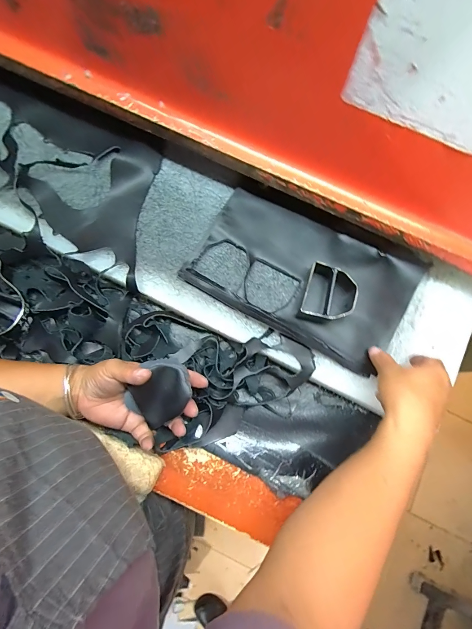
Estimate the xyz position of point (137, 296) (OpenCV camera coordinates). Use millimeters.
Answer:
(-145, -25, 445)

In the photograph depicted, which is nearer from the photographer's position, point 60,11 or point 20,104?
point 60,11

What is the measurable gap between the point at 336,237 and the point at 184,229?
0.221 meters

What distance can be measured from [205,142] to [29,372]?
13.85 inches

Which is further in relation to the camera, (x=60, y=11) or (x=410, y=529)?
(x=410, y=529)

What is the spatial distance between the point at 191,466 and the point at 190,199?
376 millimetres

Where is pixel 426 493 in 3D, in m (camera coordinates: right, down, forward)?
(0.888, 0.834, 1.325)

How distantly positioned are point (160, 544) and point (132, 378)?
0.261 metres

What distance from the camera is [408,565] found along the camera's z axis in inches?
49.05

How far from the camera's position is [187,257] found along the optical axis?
0.427 meters

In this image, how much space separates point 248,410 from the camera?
0.411 metres

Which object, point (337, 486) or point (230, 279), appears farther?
point (230, 279)

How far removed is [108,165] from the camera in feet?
1.482

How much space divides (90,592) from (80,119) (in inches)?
22.06

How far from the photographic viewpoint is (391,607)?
4.002 ft

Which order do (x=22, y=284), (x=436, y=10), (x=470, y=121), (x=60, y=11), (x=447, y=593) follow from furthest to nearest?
(x=447, y=593) → (x=22, y=284) → (x=60, y=11) → (x=470, y=121) → (x=436, y=10)

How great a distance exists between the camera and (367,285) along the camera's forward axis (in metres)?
0.424

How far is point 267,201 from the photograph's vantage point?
1.473 feet

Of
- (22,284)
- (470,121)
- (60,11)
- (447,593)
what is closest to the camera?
(470,121)

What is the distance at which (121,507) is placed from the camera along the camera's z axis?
23.2 centimetres

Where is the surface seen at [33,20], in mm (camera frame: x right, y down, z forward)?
(-221, -321, 350)

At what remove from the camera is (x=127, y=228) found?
434mm

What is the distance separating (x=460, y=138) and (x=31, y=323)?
539 mm
